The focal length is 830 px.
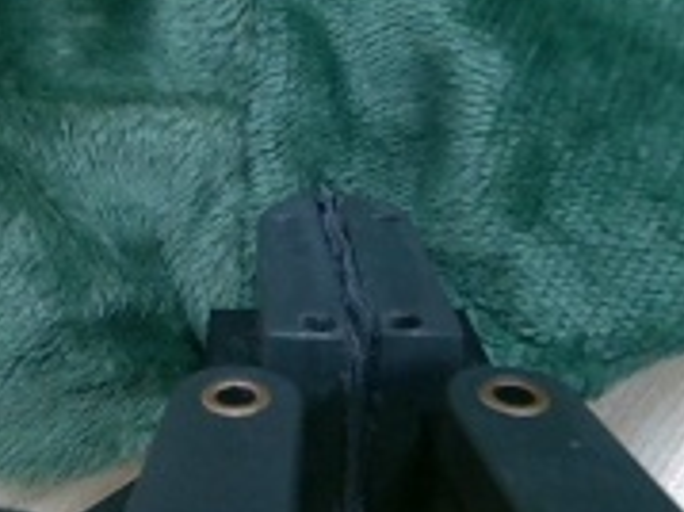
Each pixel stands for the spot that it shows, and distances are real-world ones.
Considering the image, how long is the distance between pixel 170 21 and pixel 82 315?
0.044m

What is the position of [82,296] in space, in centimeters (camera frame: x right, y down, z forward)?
(-3.3, 0.5, 10.3)

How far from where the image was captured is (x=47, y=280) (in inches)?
3.99

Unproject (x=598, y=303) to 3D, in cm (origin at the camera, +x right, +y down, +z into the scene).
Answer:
(2.9, 0.5, 9.9)

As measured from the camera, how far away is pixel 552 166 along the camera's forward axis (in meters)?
0.100

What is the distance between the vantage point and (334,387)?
0.259 feet

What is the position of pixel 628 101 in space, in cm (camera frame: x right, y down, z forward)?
(3.3, -1.8, 10.0)

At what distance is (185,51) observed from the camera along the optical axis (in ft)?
0.374

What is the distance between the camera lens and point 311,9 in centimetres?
11.3

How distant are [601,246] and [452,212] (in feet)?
0.056

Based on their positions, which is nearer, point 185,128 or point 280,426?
point 280,426

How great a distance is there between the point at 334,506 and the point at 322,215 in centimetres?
3.2

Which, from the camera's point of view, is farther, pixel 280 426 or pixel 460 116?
pixel 460 116

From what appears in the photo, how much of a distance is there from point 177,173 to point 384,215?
2.5cm

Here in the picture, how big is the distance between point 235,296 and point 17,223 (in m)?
0.031

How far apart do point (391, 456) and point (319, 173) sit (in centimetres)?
3.5

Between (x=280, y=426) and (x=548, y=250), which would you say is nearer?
(x=280, y=426)

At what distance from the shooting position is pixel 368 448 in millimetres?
82

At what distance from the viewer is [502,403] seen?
0.076 m

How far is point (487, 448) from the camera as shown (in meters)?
0.068

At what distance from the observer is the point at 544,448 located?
68 mm
